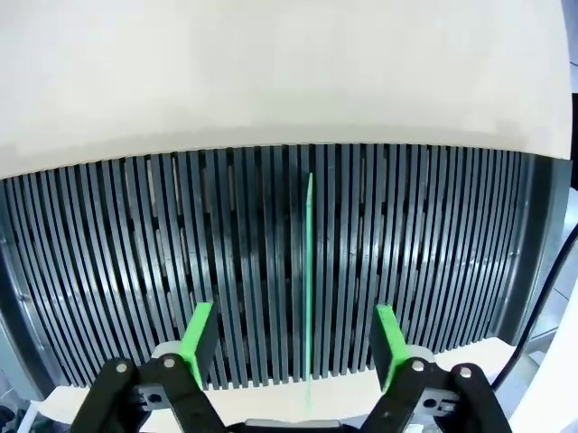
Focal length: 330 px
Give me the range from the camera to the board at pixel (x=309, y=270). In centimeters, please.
The camera is 19.9 cm from the board at pixel (x=309, y=270).

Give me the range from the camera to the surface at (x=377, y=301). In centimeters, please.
The camera is 22.5 cm from the surface at (x=377, y=301).

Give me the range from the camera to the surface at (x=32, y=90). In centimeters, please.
The camera is 15.9 cm from the surface at (x=32, y=90).

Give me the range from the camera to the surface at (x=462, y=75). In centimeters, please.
The camera is 20.4 cm from the surface at (x=462, y=75).

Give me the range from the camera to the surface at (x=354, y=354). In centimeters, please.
The camera is 23.6 cm from the surface at (x=354, y=354).

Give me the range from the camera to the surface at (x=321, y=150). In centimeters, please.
The camera is 18.5 cm from the surface at (x=321, y=150).

